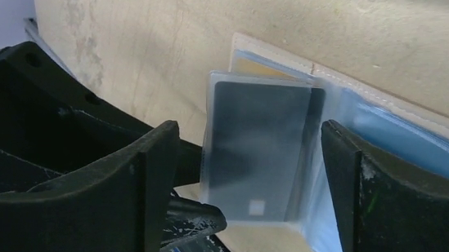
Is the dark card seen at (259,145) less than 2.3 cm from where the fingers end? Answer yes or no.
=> yes
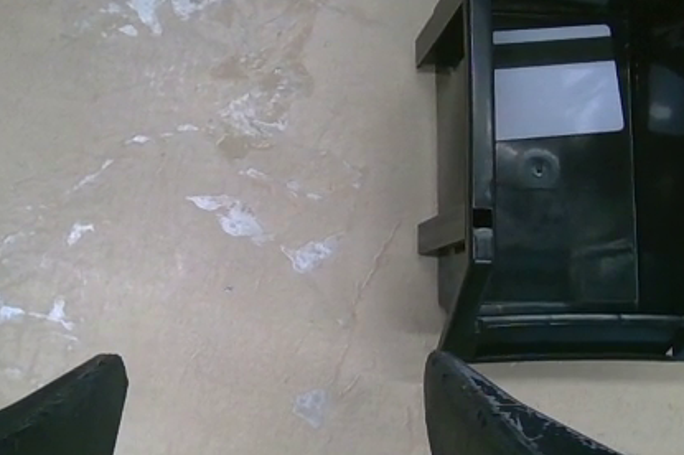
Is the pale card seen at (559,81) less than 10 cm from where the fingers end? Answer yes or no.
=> no
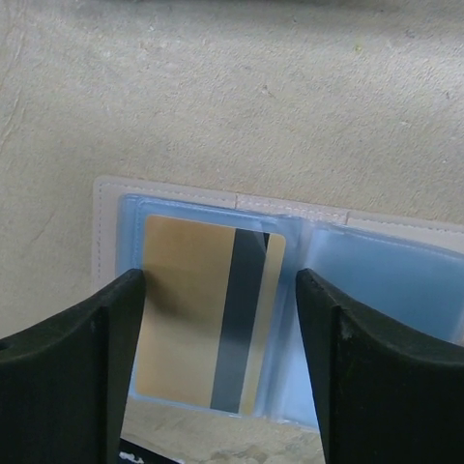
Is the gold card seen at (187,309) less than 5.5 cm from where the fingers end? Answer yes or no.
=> yes
